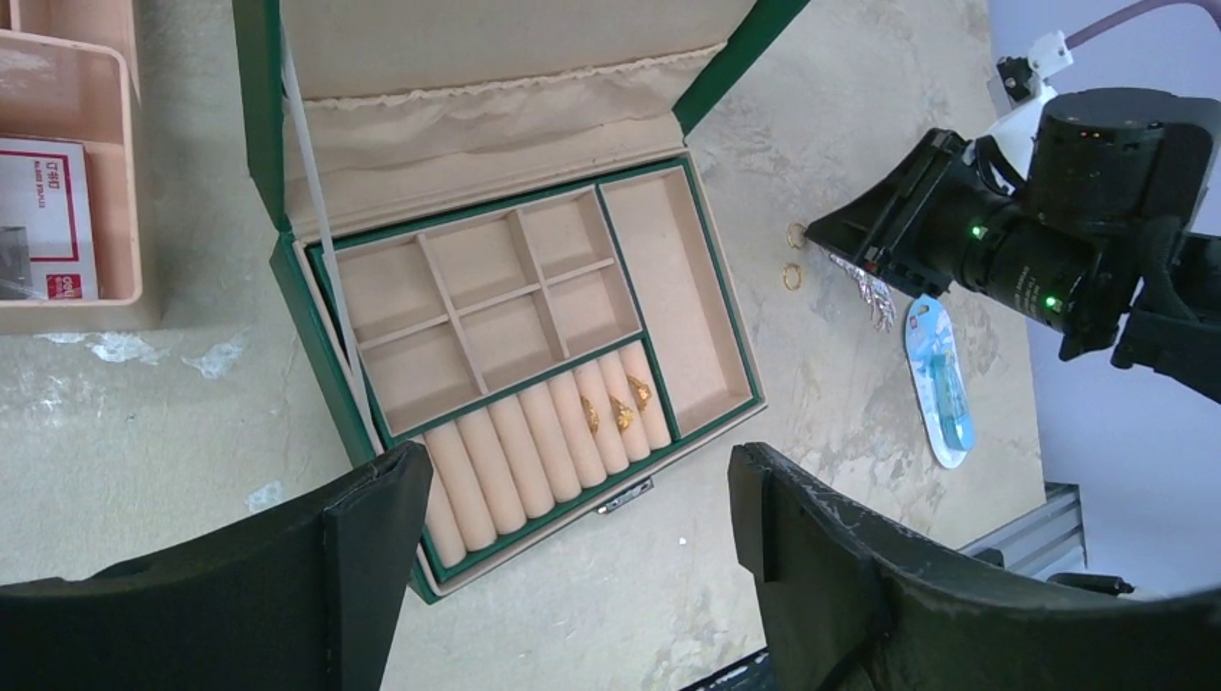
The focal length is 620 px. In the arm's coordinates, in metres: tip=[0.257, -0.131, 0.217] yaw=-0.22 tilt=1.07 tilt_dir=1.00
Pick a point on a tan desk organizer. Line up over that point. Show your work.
Tan desk organizer: pixel (69, 92)
Where the gripper would land: (391, 444)
Offset right in the image ~ -0.129 m
Offset up in the image ~ 0.124 m
Image right, in the arm's axes = (cos(yaw), sin(yaw)) = (cos(-0.22), sin(-0.22)) = (0.976, -0.218)
Image up, in the arm's axes = (-sin(yaw), cos(yaw)) = (0.218, 0.976)
Move = offset right * image right + offset up * image up = -0.129 * (0.976, -0.218) + 0.124 * (0.218, 0.976) = (-0.099, 0.149) m
Target = tip + move = (0.257, -0.131) + (-0.099, 0.149) = (0.158, 0.018) m
Distance to move = sqrt((-0.099)**2 + 0.149**2) = 0.179 m
Lined up already (within 0.02 m)? 0.179 >= 0.02, so no
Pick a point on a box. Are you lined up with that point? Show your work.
Box: pixel (506, 284)
Where the gripper would land: (391, 444)
Offset right in the image ~ 0.041 m
Offset up in the image ~ 0.081 m
Image right, in the arm's axes = (cos(yaw), sin(yaw)) = (cos(-0.22), sin(-0.22)) = (0.976, -0.218)
Image up, in the arm's axes = (-sin(yaw), cos(yaw)) = (0.218, 0.976)
Move = offset right * image right + offset up * image up = 0.041 * (0.976, -0.218) + 0.081 * (0.218, 0.976) = (0.058, 0.070) m
Target = tip + move = (0.257, -0.131) + (0.058, 0.070) = (0.315, -0.061) m
Distance to move = sqrt(0.058**2 + 0.070**2) = 0.091 m
Lined up (within 0.02 m)? 0.091 >= 0.02, so no
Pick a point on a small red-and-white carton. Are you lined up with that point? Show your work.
Small red-and-white carton: pixel (48, 267)
Where the gripper would land: (391, 444)
Offset right in the image ~ -0.137 m
Offset up in the image ~ 0.069 m
Image right, in the arm's axes = (cos(yaw), sin(yaw)) = (cos(-0.22), sin(-0.22)) = (0.976, -0.218)
Image up, in the arm's axes = (-sin(yaw), cos(yaw)) = (0.218, 0.976)
Move = offset right * image right + offset up * image up = -0.137 * (0.976, -0.218) + 0.069 * (0.218, 0.976) = (-0.119, 0.097) m
Target = tip + move = (0.257, -0.131) + (-0.119, 0.097) = (0.138, -0.034) m
Distance to move = sqrt((-0.119)**2 + 0.097**2) = 0.154 m
Lined up (within 0.02 m)? 0.154 >= 0.02, so no
